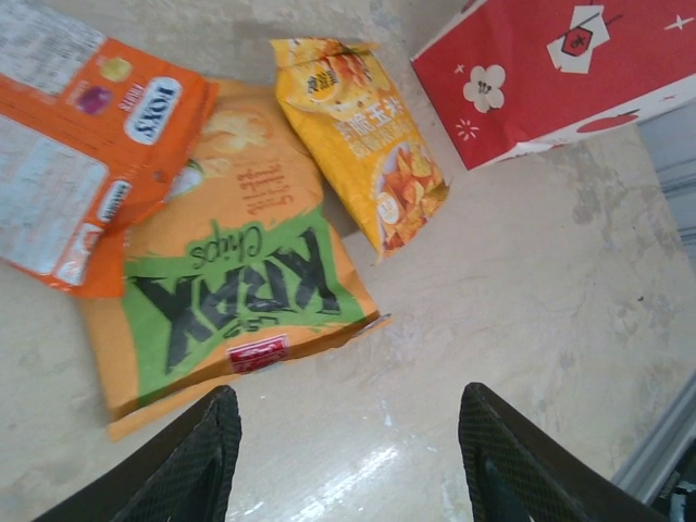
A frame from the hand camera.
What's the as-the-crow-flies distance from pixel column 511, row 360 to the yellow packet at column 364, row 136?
230 millimeters

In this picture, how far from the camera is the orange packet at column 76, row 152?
194 millimeters

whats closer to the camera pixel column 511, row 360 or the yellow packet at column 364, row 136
the yellow packet at column 364, row 136

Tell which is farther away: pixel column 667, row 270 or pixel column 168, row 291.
pixel column 667, row 270

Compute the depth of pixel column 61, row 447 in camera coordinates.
201 millimeters

